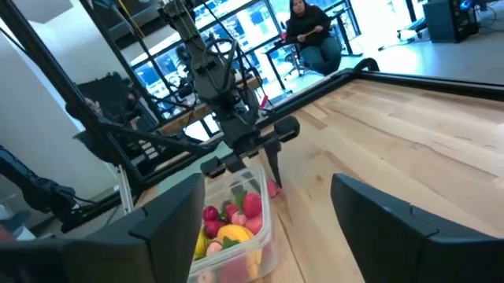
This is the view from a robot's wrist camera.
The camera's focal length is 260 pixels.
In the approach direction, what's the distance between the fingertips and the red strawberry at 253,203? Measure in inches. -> Approx. 8.3 in
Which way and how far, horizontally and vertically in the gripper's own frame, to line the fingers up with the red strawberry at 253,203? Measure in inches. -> Left 0.3 in; down 6.1 in
